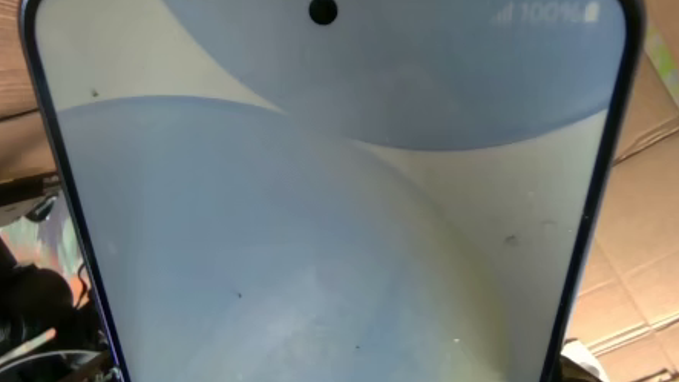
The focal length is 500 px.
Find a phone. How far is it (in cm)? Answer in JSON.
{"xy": [331, 121], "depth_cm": 6.2}
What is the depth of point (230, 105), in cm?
6.2
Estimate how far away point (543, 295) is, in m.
0.07
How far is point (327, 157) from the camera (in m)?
0.07
